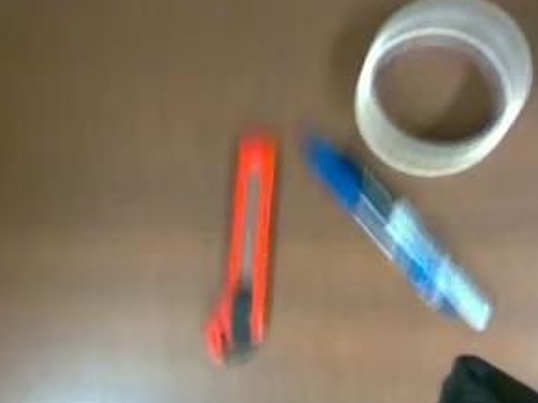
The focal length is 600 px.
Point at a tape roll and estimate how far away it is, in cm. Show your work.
Pixel: (461, 23)
Edges: (399, 170), (485, 0)
Span in pixels = √((485 − 399)² + (170 − 0)²) = 191 px
Real span ≈ 11.9 cm
Distance from the camera = focal length × real span ÷ span in pixels = 600 × 11.9 ÷ 191 = 37.4 cm
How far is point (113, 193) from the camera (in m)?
0.45
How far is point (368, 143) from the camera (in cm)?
39.5
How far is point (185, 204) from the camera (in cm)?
43.2
